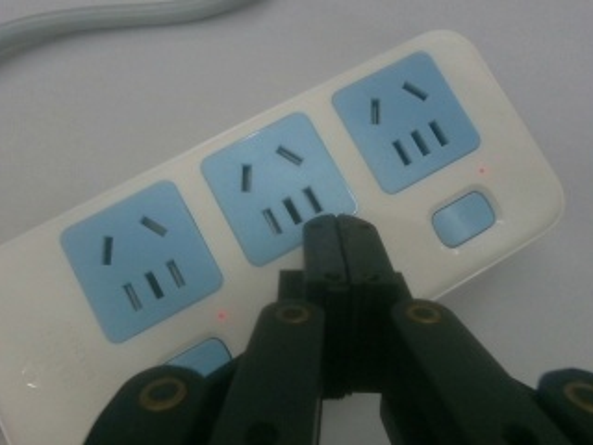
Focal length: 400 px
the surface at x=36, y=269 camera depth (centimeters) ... 10.8
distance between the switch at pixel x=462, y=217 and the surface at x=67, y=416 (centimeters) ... 11.8
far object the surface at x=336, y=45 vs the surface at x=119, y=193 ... surface at x=336, y=45
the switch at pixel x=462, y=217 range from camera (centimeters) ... 11.4
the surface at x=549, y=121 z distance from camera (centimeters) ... 15.3
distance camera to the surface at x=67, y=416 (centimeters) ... 10.3
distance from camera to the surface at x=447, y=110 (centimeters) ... 11.9
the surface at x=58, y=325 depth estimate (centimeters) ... 10.6
